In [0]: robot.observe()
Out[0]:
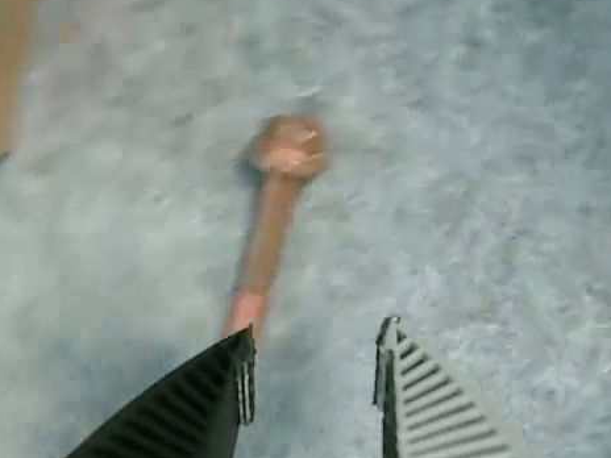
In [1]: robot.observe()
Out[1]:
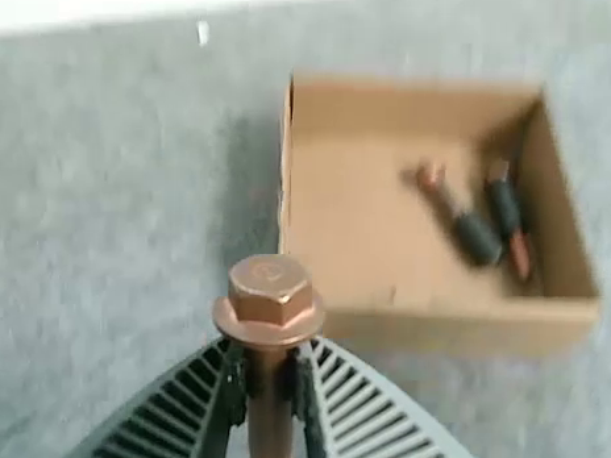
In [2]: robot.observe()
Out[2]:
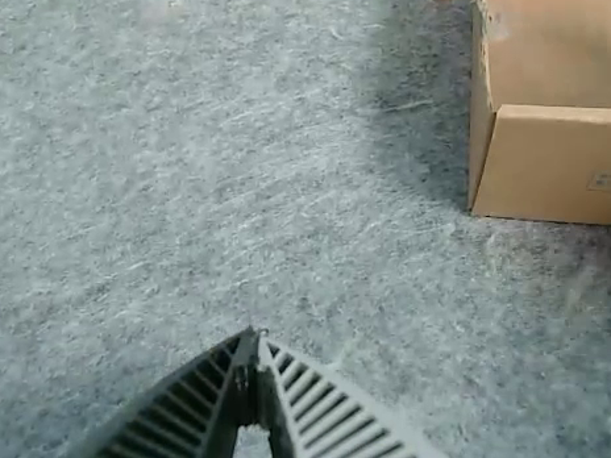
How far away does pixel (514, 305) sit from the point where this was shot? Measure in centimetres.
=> about 19.1 cm
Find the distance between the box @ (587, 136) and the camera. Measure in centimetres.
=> about 17.1 cm
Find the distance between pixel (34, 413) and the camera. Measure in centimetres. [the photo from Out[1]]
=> about 29.2 cm
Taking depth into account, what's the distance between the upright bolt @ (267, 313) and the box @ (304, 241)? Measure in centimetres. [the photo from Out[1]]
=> about 24.3 cm
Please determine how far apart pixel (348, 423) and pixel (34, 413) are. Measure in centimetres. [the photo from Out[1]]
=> about 25.0 cm
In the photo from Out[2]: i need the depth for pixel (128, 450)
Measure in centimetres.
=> about 9.0 cm
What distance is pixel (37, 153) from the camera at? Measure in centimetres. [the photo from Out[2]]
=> about 25.5 cm
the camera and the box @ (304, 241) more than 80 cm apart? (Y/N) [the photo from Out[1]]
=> N
